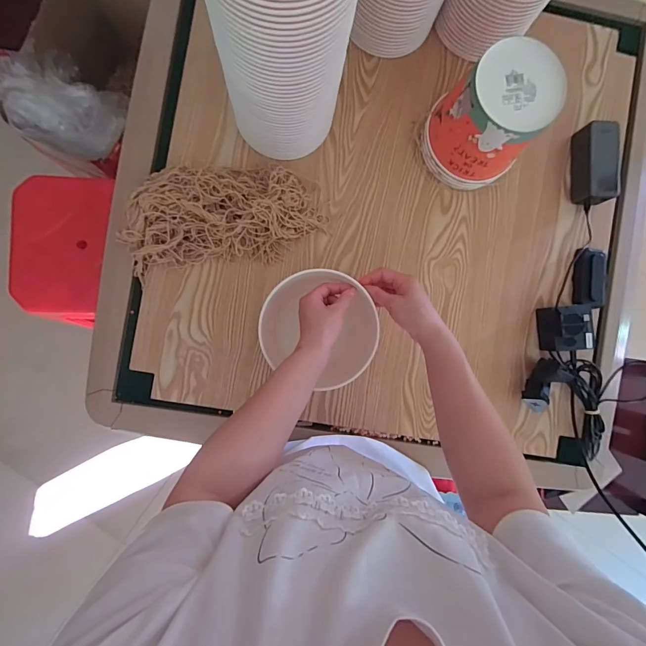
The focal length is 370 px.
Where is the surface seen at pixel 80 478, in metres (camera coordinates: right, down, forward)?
(-0.994, 0.639, 1.534)

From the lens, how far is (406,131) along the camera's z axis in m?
0.652

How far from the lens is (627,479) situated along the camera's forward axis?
3.611ft

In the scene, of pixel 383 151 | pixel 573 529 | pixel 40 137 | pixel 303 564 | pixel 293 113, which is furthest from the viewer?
pixel 573 529

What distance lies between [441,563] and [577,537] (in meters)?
1.773

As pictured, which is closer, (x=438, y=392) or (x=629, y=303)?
(x=438, y=392)

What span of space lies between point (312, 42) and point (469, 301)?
46.0 cm

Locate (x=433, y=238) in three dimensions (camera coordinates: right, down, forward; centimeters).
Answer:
(19.5, -14.9, 66.0)

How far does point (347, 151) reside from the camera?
25.45 inches

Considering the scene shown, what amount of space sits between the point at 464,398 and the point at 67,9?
3.878ft

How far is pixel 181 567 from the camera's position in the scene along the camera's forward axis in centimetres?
25.5

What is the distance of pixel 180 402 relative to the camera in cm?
62.4

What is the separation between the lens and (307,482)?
1.168ft

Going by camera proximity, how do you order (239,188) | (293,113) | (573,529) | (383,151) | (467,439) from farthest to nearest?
(573,529)
(383,151)
(239,188)
(293,113)
(467,439)

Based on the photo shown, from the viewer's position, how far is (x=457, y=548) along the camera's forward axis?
0.294 m

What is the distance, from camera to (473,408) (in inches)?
17.79

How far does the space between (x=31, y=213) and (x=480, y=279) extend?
89.7cm

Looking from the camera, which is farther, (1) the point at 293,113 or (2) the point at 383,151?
(2) the point at 383,151

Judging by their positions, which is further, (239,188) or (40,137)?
(40,137)

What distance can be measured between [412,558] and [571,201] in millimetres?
681

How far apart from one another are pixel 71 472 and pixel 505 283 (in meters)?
1.733

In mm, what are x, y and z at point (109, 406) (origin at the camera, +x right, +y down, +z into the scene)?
(-352, 138, 615)

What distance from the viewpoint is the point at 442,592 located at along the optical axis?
10.26 inches
